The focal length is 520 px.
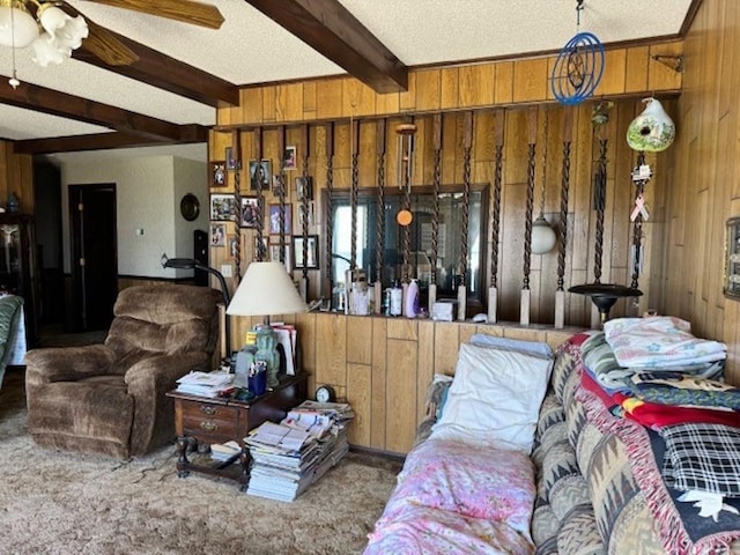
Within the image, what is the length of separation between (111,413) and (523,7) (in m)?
2.97

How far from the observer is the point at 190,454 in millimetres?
3168

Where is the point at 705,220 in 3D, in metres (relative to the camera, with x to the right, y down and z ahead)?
(1.24, -0.21, 1.92)

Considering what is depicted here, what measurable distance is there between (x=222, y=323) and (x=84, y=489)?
4.09 feet

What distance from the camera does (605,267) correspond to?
3691 mm

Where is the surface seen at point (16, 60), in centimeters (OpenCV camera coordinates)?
(-204, -125, 300)

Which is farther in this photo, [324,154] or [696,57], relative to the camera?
[324,154]

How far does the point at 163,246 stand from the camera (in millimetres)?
6379

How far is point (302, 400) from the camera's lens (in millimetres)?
3262

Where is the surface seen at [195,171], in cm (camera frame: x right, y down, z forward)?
(-223, -135, 666)

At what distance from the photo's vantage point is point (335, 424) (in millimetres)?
3012

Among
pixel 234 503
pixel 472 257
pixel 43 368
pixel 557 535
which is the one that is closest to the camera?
pixel 557 535

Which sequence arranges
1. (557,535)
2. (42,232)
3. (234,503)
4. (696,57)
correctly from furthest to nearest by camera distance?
1. (42,232)
2. (234,503)
3. (696,57)
4. (557,535)

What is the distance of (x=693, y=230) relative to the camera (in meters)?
2.15

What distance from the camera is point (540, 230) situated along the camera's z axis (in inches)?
144

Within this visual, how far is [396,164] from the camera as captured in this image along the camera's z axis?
4.07 metres

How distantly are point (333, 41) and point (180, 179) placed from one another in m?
4.63

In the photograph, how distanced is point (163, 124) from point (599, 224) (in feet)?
12.4

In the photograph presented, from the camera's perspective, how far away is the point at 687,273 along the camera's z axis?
222cm

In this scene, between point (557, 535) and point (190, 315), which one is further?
point (190, 315)

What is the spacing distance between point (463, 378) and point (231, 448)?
4.58 feet

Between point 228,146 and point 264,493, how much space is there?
2.84 m

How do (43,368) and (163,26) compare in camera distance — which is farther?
(43,368)
